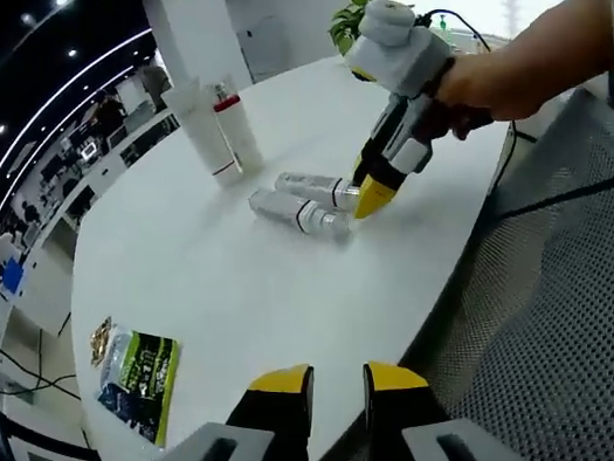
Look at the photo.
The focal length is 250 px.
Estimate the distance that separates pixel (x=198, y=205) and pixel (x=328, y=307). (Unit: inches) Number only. 11.2
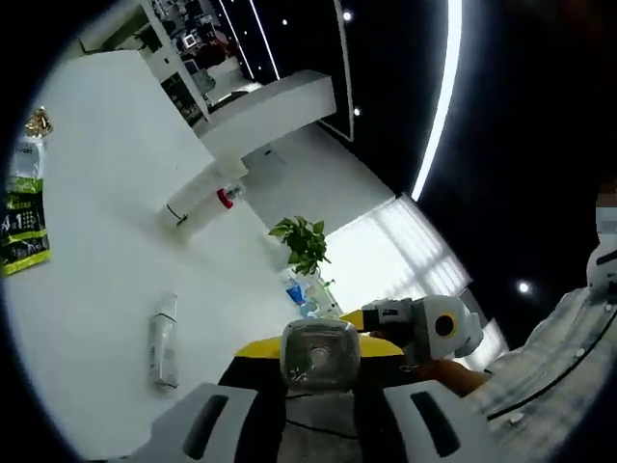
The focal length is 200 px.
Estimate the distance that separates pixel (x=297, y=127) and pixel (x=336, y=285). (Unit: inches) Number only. 92.7
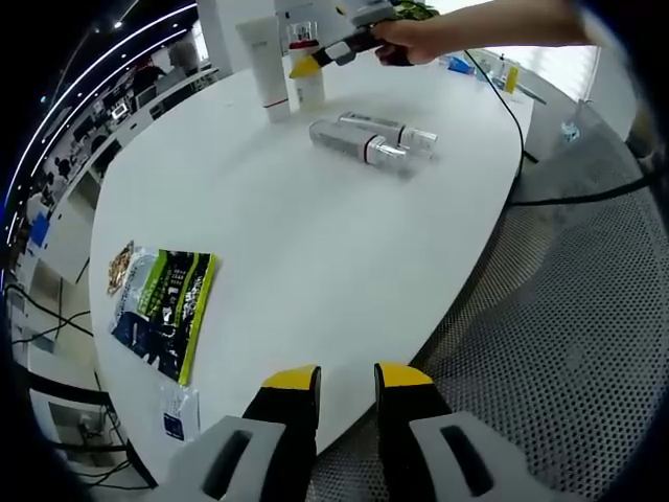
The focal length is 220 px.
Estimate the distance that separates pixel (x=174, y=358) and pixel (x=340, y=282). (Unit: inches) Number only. 6.1
